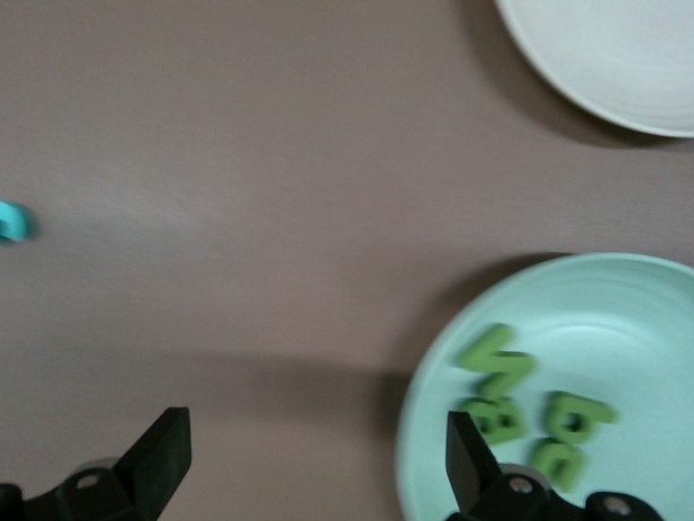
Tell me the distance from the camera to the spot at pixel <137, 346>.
231 millimeters or so.

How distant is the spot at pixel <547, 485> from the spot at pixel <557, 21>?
Roughly 221 millimeters.

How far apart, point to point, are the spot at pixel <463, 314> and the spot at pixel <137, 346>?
Looks like 174 millimeters.

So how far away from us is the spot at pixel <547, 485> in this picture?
Roughly 107 millimeters.

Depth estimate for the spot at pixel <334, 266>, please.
Looks like 230 millimeters.

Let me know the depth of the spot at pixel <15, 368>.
It's 231 millimeters away.

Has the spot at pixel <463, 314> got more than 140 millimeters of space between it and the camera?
Yes

